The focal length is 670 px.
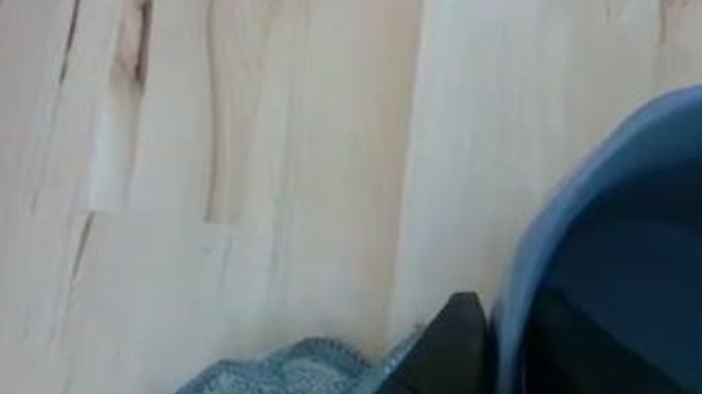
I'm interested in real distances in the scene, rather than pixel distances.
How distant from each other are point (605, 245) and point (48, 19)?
171mm

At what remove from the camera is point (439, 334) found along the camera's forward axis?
3.45 inches

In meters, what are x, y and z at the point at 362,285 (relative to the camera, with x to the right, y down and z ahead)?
(0.004, 0.024, 0.186)

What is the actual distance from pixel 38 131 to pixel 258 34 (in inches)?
2.69

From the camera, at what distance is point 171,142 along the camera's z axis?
0.655ft

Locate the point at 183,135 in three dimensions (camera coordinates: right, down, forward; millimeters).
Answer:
(-47, -17, 200)

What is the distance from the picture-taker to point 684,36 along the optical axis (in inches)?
7.45

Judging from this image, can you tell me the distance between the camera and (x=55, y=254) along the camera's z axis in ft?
0.646

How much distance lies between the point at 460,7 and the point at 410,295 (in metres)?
0.086

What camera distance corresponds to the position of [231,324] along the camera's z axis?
188 millimetres

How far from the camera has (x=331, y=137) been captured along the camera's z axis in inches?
7.68

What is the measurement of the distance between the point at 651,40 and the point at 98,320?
176 mm

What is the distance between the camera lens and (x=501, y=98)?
0.629 ft

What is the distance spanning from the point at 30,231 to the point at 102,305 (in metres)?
0.030

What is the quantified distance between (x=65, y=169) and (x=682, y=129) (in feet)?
0.547

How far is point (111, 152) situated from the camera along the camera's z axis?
7.91 inches

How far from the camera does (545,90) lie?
0.626 feet

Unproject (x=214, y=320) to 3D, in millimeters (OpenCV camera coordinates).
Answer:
(-36, 34, 189)
